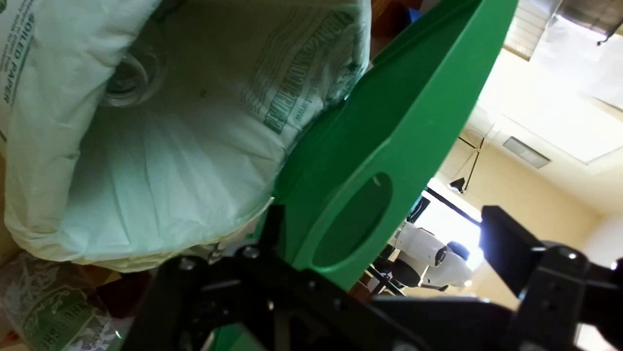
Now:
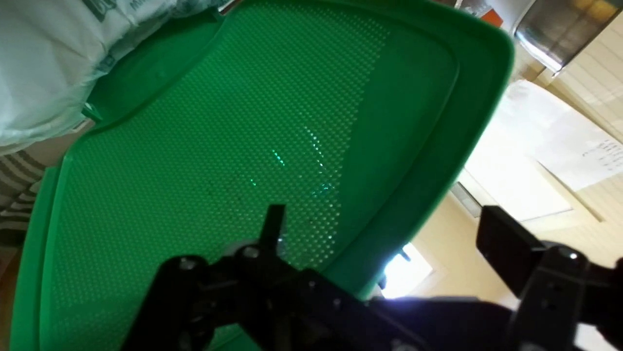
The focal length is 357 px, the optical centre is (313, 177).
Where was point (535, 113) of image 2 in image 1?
[581, 50]
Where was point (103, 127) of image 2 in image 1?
[278, 199]
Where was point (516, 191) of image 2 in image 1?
[576, 133]
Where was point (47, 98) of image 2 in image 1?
[254, 192]
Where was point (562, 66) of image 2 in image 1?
[607, 35]
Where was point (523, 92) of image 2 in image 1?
[562, 33]
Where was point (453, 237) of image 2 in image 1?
[517, 193]
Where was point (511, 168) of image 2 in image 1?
[566, 111]
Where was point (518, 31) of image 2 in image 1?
[557, 15]
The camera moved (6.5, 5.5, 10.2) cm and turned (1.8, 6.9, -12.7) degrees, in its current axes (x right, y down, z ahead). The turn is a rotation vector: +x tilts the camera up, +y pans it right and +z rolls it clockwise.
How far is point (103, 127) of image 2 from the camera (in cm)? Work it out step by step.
Same point in image 1: (278, 199)
Lens distortion: small
With the camera's turn undone = (278, 199) rotated by (-1.8, -6.9, 12.7) degrees = (229, 198)
Disparity in x = 229 - 103 = 126 px
Pixels from centre = 229 - 313 = -84 px
Depth = (focal length × move right - pixels from centre × move ahead) / disparity = (357 × 6.5 - (-84) × 10.2) / 126 = (2320.5 - (-856.8)) / 126 = 3177.3 / 126 = 25.2 cm
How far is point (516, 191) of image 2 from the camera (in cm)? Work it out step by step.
Same point in image 1: (576, 133)
Lens distortion: small
With the camera's turn undone = (576, 133) rotated by (-1.8, -6.9, 12.7) degrees = (517, 197)
Disparity in y = 197 - 191 = 6 px, too small to triangulate
Depth ≈ 322.9 cm
